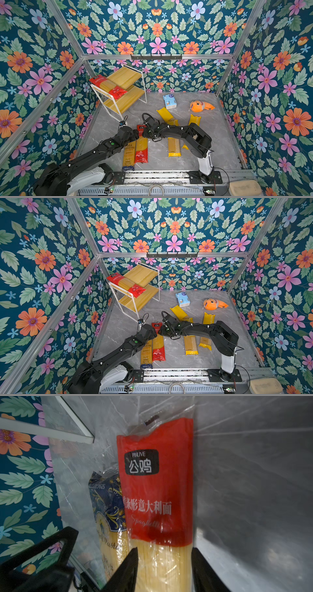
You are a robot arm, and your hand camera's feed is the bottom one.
**What move in the plane normal to the approach direction makes the tool tip face the red pasta pack at [157, 481] head-on?
1. 0.00 m left, then 0.05 m down
2. 0.00 m left, then 0.05 m up**
2

**Looking at this photo, what's the depth of the red pasta pack at [157, 481]?
1. 0.06 m
2. 0.15 m
3. 0.10 m**
3

